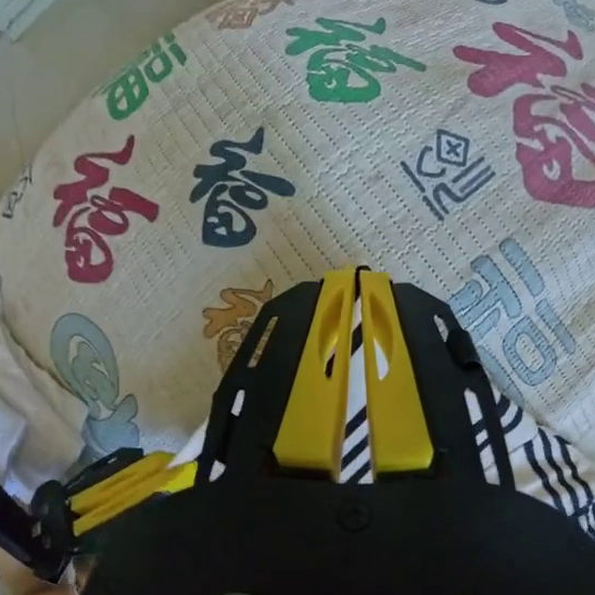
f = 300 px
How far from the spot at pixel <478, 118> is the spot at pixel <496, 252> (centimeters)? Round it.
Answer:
6 centimetres
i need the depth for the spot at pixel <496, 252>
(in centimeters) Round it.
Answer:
11 centimetres
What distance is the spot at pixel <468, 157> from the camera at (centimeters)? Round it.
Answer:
11 centimetres
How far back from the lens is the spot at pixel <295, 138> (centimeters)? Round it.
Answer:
12 centimetres
